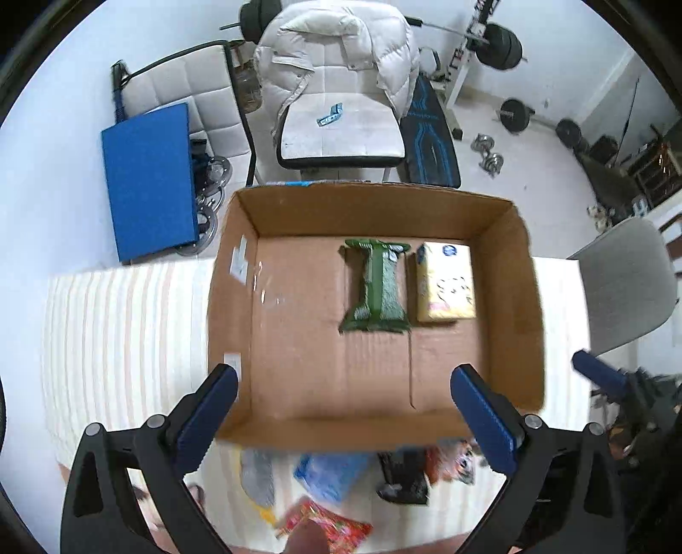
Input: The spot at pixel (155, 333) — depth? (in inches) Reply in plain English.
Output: Looking through the camera, the spot at pixel (155, 333) is about 11.4 in away.
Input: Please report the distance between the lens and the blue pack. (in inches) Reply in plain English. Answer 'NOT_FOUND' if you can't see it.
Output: The distance from the camera to the blue pack is 9.6 in.
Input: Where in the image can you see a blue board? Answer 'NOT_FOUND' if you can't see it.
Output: (149, 179)
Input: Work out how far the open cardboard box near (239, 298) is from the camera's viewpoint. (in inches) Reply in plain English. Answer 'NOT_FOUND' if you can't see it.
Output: Looking through the camera, the open cardboard box near (239, 298) is about 10.5 in away.
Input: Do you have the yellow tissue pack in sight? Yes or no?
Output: yes
